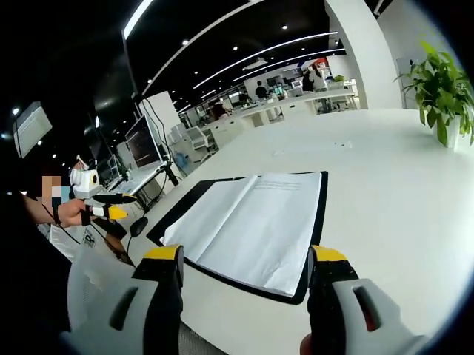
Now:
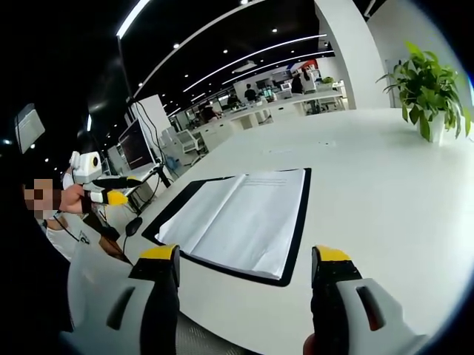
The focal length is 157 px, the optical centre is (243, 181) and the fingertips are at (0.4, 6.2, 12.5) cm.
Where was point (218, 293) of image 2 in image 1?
[226, 307]
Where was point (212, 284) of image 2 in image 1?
[219, 297]
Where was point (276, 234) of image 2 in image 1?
[291, 246]
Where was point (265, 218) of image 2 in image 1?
[279, 227]
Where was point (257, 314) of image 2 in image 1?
[266, 333]
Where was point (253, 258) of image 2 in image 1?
[265, 273]
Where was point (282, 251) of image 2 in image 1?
[297, 266]
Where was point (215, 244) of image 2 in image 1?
[223, 253]
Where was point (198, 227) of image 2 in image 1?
[206, 232]
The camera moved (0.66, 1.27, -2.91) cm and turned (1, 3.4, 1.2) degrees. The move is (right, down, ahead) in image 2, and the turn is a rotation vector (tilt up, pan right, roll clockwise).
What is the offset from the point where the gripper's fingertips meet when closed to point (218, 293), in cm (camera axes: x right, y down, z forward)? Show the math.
In image 1: (226, 307)
Lens distortion: too large to triangulate
Depth by eye ≈ 19.6 cm
Right of the camera ≈ -3.8 cm
Down from the camera ≈ 17.4 cm
Offset = (right, down, depth) - fingertips = (-3.8, 17.4, 19.6) - (0.4, 6.2, 12.5) = (-4.2, 11.2, 7.1) cm
Would the fingertips close on that exact spot? no
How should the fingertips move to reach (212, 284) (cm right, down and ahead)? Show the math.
In image 1: (219, 297)
Lens distortion: too large to triangulate
Depth by eye ≈ 21.4 cm
Right of the camera ≈ -5.1 cm
Down from the camera ≈ 17.0 cm
Offset = (right, down, depth) - fingertips = (-5.1, 17.0, 21.4) - (0.4, 6.2, 12.5) = (-5.5, 10.8, 8.9) cm
Would the fingertips close on that exact spot? no
